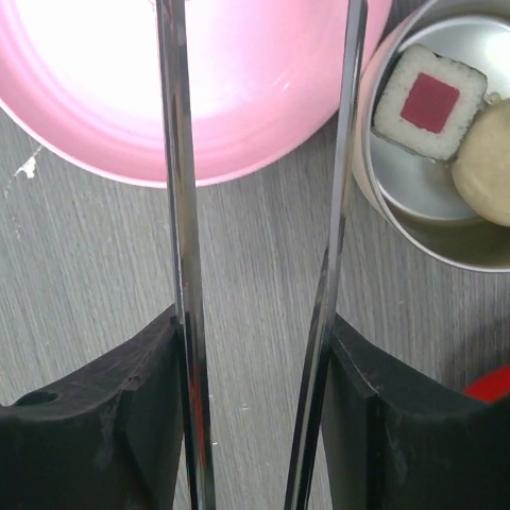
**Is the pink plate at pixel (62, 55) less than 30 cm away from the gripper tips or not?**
Yes.

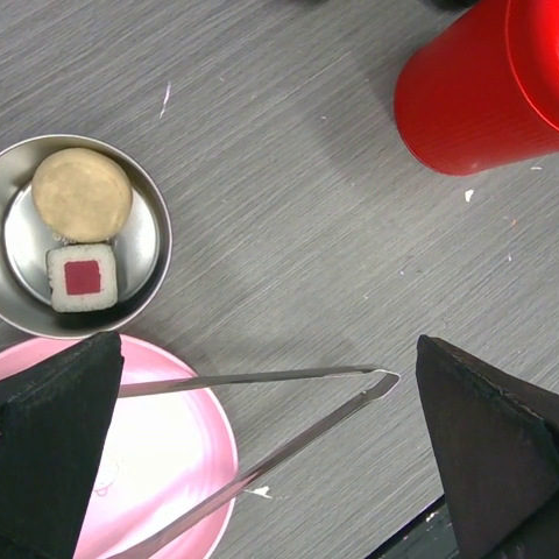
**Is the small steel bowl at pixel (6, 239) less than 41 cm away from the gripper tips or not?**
Yes.

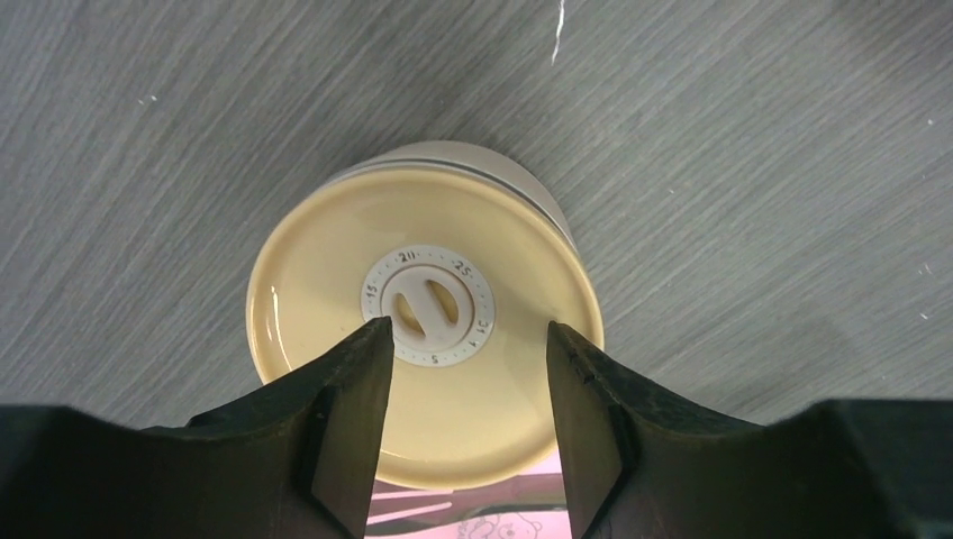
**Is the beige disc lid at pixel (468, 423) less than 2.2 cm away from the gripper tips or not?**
No.

